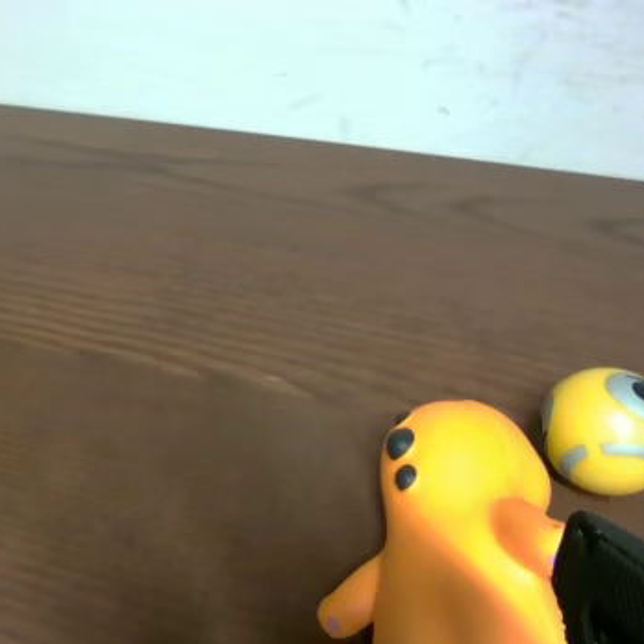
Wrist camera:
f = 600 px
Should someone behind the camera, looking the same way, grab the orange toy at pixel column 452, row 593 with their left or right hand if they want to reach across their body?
left
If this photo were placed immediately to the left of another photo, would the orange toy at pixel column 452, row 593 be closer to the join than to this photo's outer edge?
yes
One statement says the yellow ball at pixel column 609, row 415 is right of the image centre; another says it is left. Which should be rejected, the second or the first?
the second
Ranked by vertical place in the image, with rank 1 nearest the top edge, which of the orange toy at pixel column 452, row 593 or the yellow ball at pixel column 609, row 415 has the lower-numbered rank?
the yellow ball
